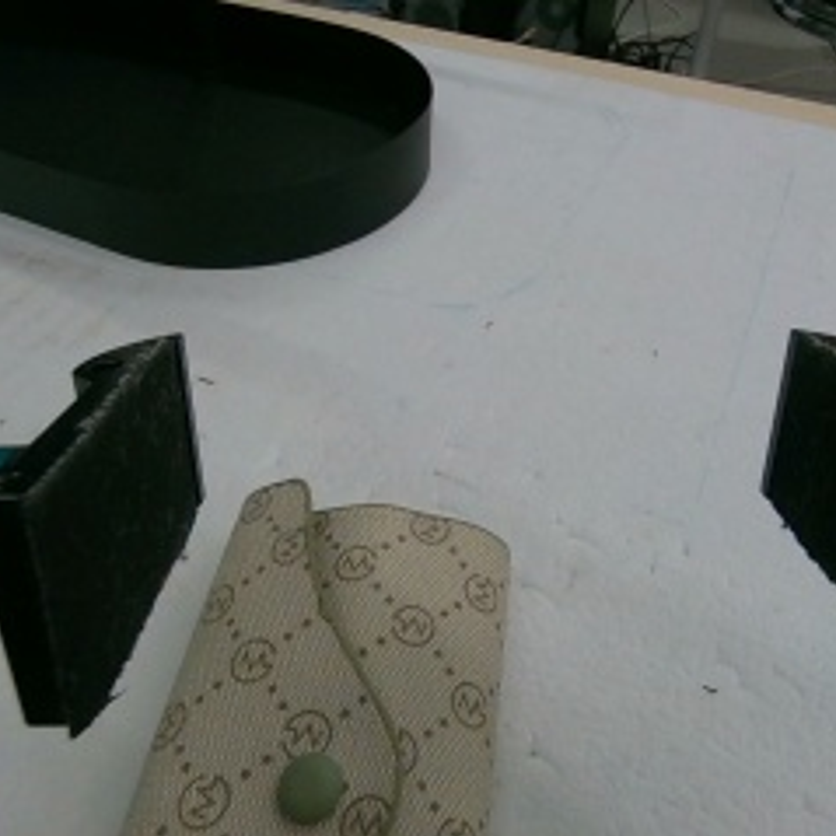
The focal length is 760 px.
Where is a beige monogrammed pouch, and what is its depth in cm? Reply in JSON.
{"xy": [344, 655], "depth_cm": 13.7}
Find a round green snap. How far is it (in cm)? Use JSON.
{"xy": [313, 781], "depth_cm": 11.9}
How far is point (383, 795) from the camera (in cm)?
12.2
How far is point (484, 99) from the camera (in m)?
0.362
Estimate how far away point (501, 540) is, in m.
0.171
